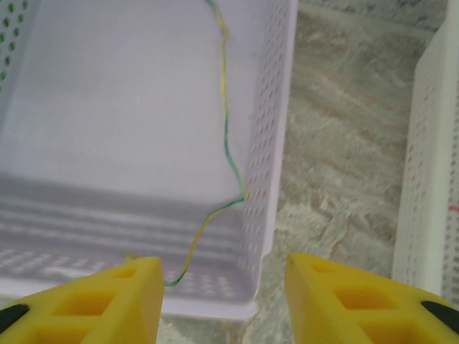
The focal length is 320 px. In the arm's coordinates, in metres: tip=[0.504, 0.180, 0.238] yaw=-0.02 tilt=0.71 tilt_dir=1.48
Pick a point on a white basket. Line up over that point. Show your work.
White basket: at (103, 165)
Where the gripper would land: (210, 247)
Offset right in the image ≈ -0.104 m
Offset up in the image ≈ 0.079 m
Image right, in the arm's axes = (cos(yaw), sin(yaw)) = (cos(-0.02), sin(-0.02)) = (1.000, -0.020)
Image up, in the arm's axes = (-sin(yaw), cos(yaw)) = (0.020, 1.000)
Move = offset right × image right + offset up × image up = -0.104 × (1.000, -0.020) + 0.079 × (0.020, 1.000) = (-0.102, 0.081) m
Goal = tip + move = (0.504, 0.180) + (-0.102, 0.081) = (0.402, 0.261) m
Length of the move = √((-0.102)² + 0.081²) = 0.130 m
Lined up before the move (within 0.02 m)? 0.130 ≥ 0.02, so no
